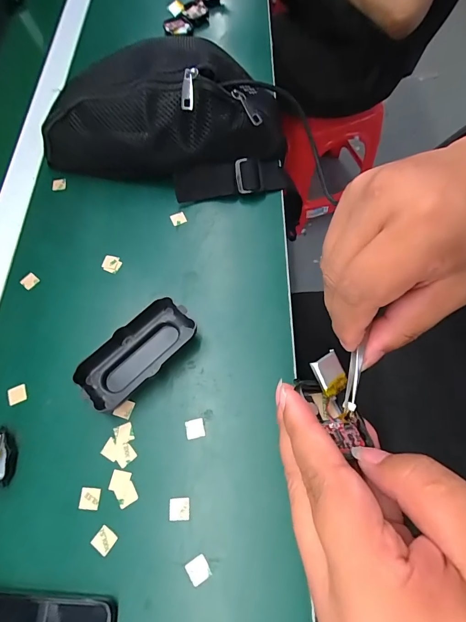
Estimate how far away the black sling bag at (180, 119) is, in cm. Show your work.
Opposite edges: (43, 127), (282, 127)
Actual span ~ 26.7 cm
Span in pixels = 282 - 43 = 239 px
Focal length ~ 340 px
Distance = focal length * actual span / span in pixels = 340 * 26.7 / 239 = 38.0 cm
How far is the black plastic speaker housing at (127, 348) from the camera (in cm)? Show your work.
Opposite edges: (88, 396), (181, 311)
Actual span ~ 11.6 cm
Span in pixels = sqrt((181 - 88)**2 + (396 - 311)**2) = 126 px
Distance = focal length * actual span / span in pixels = 340 * 11.6 / 126 = 31.3 cm
